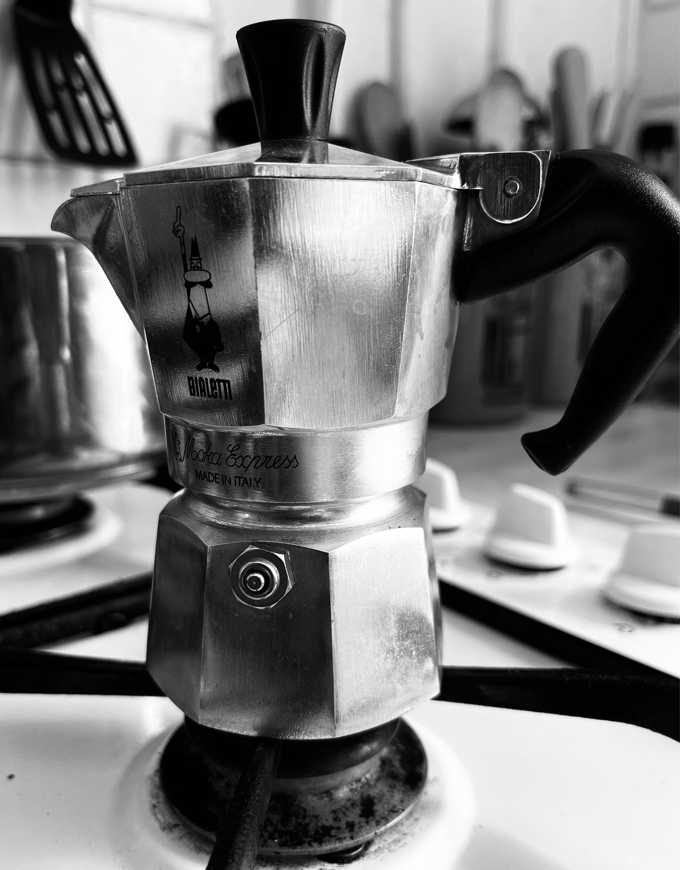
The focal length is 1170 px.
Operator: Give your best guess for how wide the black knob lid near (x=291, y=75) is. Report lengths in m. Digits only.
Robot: 0.024
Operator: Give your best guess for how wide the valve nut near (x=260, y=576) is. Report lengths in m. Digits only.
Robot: 0.013
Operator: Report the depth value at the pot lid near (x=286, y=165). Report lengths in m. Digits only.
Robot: 0.212
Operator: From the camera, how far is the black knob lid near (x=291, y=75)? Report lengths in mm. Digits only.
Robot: 231
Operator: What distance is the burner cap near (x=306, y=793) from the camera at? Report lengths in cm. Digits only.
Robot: 24.3
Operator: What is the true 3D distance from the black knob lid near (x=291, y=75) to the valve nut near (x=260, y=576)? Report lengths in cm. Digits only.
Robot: 9.9
